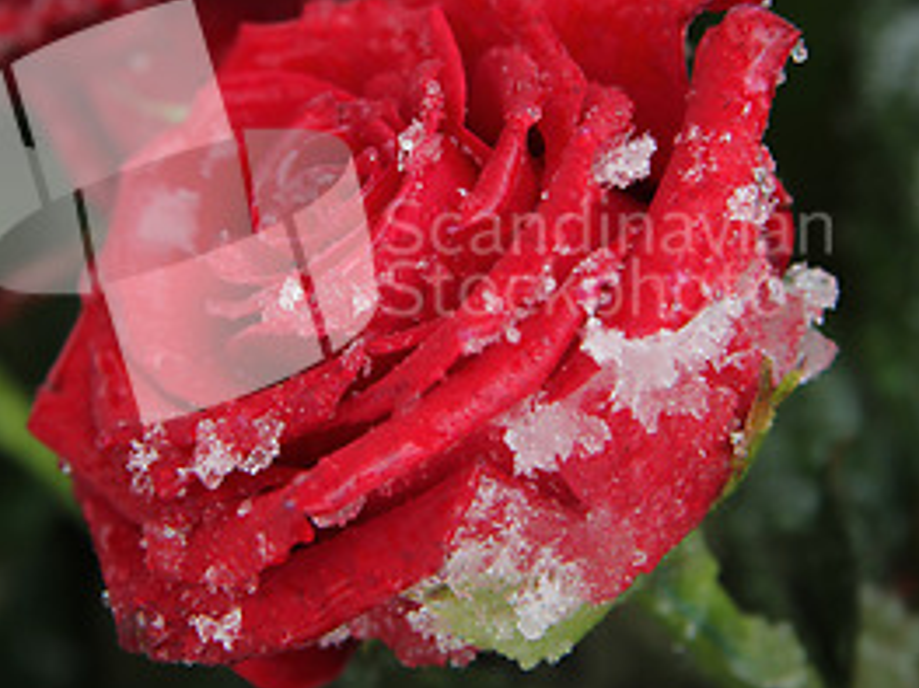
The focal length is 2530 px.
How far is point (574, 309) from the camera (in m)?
0.154
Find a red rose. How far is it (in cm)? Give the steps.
Location: (466, 337)
Endpoints: (117, 609), (780, 22)
Apparent size = √((780 − 117)² + (609 − 22)²) = 886 px
Physical size ≈ 5.6 cm
Distance from the camera = focal length × physical size ÷ apparent size = 2530 × 5.6 ÷ 886 = 16.0 cm
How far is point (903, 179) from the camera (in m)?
0.249
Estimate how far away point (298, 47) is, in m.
0.172
